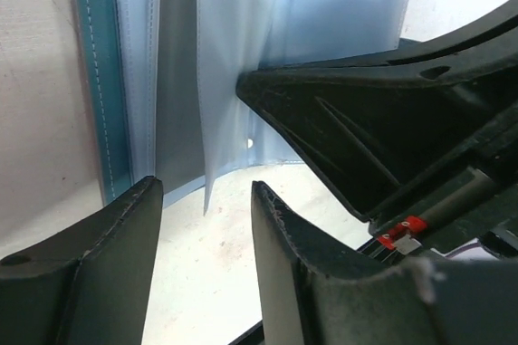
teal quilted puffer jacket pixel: can't see any teal quilted puffer jacket
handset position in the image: handset not found
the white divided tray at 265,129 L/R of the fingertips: no white divided tray visible
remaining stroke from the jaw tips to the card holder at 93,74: 25 millimeters
